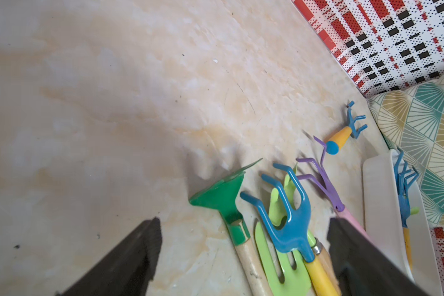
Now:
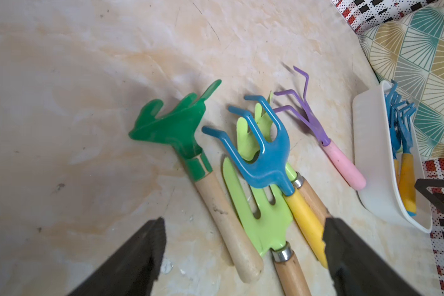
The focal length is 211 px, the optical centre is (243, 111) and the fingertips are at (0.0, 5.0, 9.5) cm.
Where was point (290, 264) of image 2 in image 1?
out of view
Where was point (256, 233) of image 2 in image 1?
out of view
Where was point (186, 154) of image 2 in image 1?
[230, 219]
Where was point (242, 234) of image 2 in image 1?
out of view
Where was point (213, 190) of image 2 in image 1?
[250, 254]
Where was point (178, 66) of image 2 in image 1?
[225, 139]
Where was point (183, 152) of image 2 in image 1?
[228, 218]
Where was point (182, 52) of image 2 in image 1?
[228, 126]
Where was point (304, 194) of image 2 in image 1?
[322, 260]
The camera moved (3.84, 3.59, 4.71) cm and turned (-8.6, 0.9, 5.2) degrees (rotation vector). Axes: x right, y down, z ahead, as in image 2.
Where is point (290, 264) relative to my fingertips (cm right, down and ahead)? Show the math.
Match in image 1: out of view, so can't triangulate
Estimated depth ≈ 20.2 cm
Right of the camera ≈ 4.5 cm
Down from the camera ≈ 13.8 cm
From the fingertips = (right, down, depth) − fingertips = (4.5, 13.8, 20.2) − (0.0, 5.0, 9.5) = (4.5, 8.8, 10.7) cm
Between the fingers? no
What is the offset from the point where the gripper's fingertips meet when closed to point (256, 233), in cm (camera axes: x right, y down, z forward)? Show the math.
Match in image 1: out of view, so can't triangulate
Estimated depth ≈ 19.7 cm
Right of the camera ≈ 1.2 cm
Down from the camera ≈ 10.7 cm
From the fingertips = (right, down, depth) − fingertips = (1.2, 10.7, 19.7) − (0.0, 5.0, 9.5) = (1.2, 5.7, 10.2) cm
Between the fingers? no
